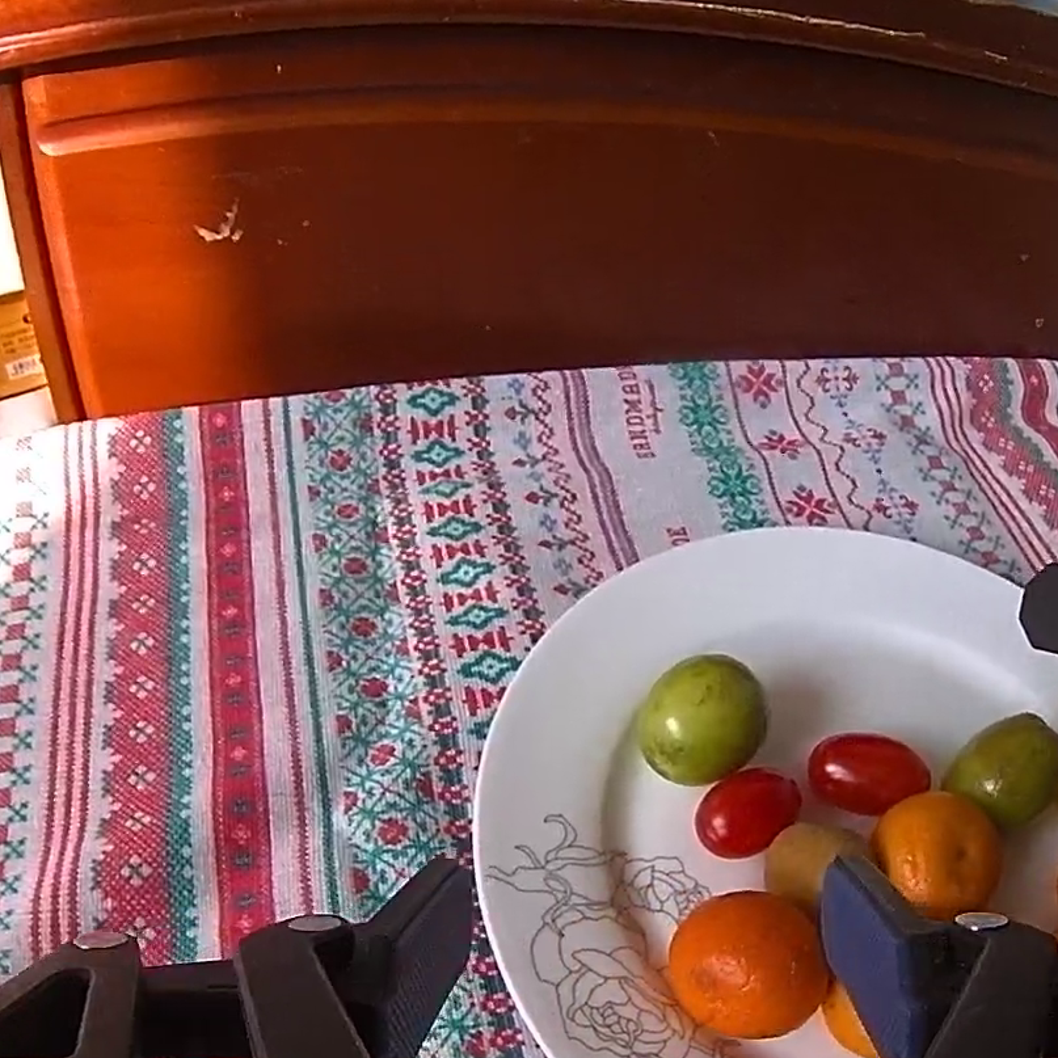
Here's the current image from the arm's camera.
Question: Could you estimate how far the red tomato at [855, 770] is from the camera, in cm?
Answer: Approximately 23.6 cm.

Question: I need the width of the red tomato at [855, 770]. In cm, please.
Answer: 2.0 cm wide.

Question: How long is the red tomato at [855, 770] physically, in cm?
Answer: About 3.1 cm, I think.

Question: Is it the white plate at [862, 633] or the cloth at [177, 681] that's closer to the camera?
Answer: It's the cloth.

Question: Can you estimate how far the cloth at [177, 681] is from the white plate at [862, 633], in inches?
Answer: approx 7.7 in

